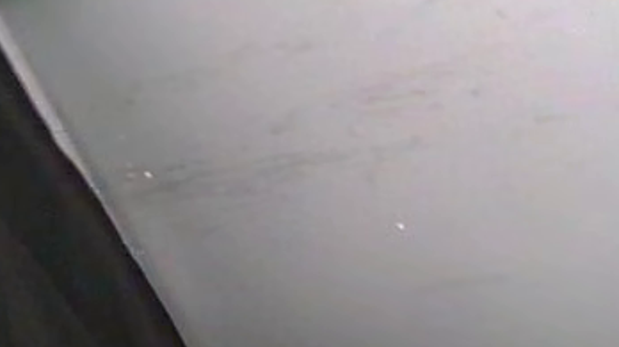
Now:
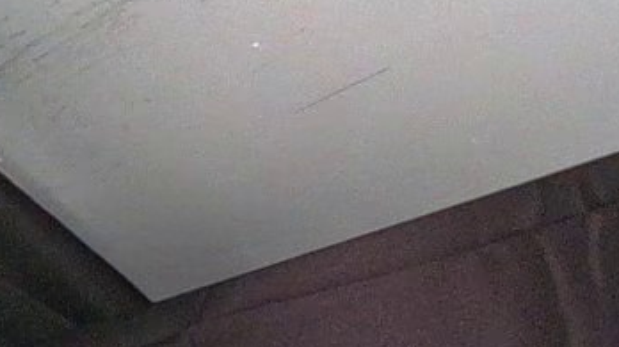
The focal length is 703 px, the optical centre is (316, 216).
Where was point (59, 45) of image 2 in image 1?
[232, 180]
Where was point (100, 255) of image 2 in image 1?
out of view
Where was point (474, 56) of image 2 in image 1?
[589, 288]
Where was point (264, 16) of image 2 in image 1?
[415, 207]
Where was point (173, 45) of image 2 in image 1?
[329, 207]
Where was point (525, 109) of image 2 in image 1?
out of view
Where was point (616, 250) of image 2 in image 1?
out of view
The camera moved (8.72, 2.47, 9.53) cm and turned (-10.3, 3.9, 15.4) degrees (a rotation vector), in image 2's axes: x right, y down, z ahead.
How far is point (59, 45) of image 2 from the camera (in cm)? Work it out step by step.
Match in image 1: (232, 180)
Lens distortion: small
Without the rotation = (232, 180) rotated by (10.3, -3.9, -15.4) degrees = (157, 82)
Shift in x = 157 - 59 = 98 px
Pixels from centre = 157 - 316 = -159 px
Depth = (focal length × move right - pixels from centre × move ahead) / shift = (703 × 8.72 - (-159) × 9.53) / 98 = (6130.16 - (-1515.27)) / 98 = 7645.43 / 98 = 78.0 cm
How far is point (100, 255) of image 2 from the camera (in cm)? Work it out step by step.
Match in image 1: out of view, so can't triangulate
Estimated depth ≈ 101.2 cm
